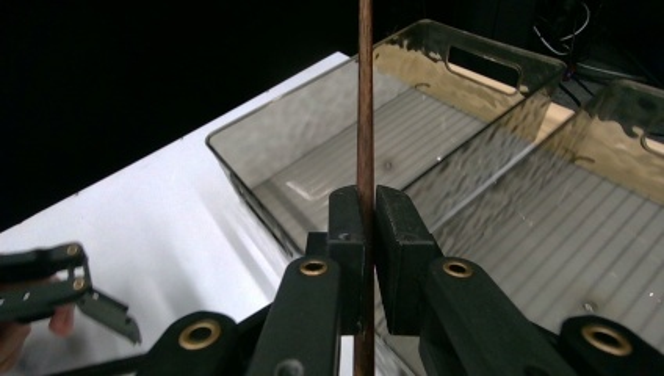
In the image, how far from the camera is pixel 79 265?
20.7 cm

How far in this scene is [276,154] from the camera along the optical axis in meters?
0.34

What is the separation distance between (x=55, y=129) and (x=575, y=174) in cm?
65.1

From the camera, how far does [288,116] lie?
0.32 meters

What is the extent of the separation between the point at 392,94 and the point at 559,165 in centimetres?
18.7

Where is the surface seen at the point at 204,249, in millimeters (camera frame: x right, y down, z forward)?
(-112, 55, 300)

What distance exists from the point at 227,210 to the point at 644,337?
31.8cm

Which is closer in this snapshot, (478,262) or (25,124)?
(478,262)

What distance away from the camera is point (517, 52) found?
0.29 m

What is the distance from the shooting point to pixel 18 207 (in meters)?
0.51

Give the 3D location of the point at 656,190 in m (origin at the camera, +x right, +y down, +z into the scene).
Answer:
(0.250, 0.002, 0.260)

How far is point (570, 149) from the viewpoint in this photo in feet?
0.91

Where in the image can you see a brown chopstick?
(364, 102)

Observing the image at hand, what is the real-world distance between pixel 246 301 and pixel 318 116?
18.7cm

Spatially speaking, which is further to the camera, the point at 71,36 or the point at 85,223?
the point at 71,36

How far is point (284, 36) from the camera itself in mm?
669

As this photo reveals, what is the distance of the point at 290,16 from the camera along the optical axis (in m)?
0.66

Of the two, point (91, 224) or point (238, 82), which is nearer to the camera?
point (91, 224)
